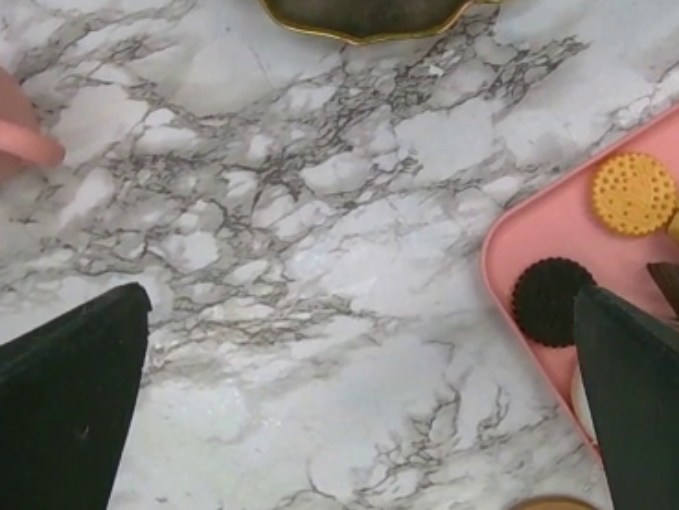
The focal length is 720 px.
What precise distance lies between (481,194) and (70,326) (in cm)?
31.8

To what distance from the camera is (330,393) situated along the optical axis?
0.412m

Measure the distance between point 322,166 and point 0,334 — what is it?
0.680 ft

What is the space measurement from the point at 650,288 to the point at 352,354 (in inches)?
6.80

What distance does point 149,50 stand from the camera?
1.410ft

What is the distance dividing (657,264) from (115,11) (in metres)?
0.348

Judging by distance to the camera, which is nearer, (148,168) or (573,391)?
(573,391)

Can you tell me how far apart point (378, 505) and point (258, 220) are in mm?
173

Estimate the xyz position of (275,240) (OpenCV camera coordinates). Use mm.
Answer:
(-36, -9, 419)

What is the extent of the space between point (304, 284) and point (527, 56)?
7.34 inches

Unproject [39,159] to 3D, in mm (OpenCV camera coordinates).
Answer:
(-142, -46, 351)

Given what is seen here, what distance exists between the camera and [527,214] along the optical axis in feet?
1.325

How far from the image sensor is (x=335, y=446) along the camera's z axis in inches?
16.17

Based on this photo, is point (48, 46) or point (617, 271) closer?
point (617, 271)

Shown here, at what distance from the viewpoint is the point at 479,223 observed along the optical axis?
41.0cm

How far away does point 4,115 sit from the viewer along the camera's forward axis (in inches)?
14.58

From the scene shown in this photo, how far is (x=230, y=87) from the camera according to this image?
425mm

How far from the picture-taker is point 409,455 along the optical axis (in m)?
0.407

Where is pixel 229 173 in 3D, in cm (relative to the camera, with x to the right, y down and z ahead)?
(-6.3, -4.7, 42.3)

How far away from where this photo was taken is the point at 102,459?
13.1 cm
